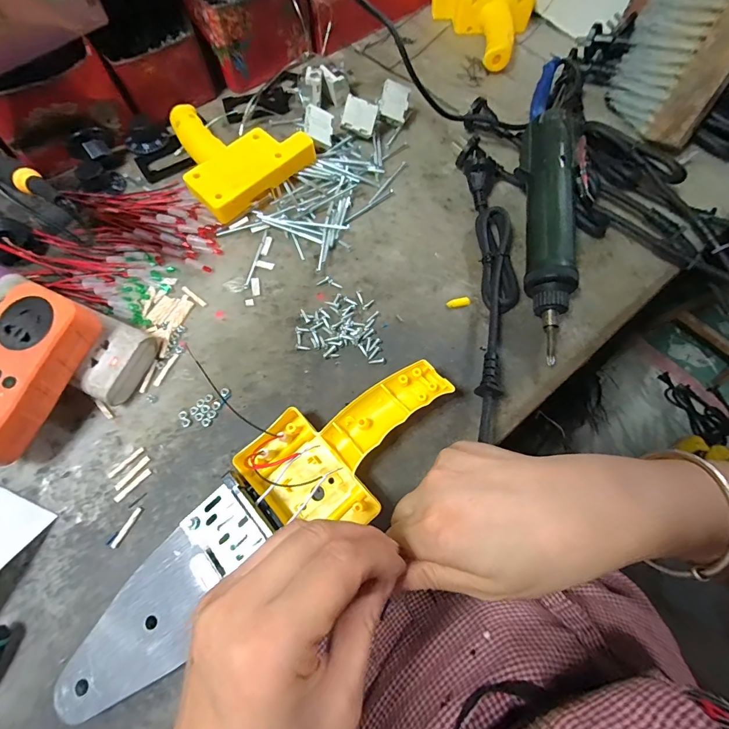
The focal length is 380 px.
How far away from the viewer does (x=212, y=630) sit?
5.12 inches

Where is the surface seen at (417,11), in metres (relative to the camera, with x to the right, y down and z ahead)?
(0.075, -0.504, 0.542)

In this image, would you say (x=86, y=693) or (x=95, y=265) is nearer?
(x=86, y=693)

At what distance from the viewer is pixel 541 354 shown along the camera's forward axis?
0.328 meters

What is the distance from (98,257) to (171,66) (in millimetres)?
235

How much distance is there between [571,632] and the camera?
326mm

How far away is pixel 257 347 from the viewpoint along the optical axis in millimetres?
339

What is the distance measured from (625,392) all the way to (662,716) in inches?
45.37

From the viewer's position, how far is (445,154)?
429 mm

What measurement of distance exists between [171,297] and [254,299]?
0.078m

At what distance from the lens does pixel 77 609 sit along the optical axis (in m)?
0.260

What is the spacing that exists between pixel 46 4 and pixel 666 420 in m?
1.522

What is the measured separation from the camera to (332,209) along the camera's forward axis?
0.391m

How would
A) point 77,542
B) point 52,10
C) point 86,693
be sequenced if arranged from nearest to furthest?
point 86,693
point 77,542
point 52,10

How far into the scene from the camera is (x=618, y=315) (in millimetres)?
348

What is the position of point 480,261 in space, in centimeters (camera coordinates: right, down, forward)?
(11.1, -9.9, 36.5)

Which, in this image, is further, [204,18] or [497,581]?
[204,18]

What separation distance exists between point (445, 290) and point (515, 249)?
0.087 meters

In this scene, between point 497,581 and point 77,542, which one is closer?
point 497,581

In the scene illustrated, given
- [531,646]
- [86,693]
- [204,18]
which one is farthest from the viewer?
[204,18]

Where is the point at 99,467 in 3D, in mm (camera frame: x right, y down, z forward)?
(-208, 81, 298)

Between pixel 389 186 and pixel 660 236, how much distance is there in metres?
0.271

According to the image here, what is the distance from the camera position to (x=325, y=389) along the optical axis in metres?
0.321
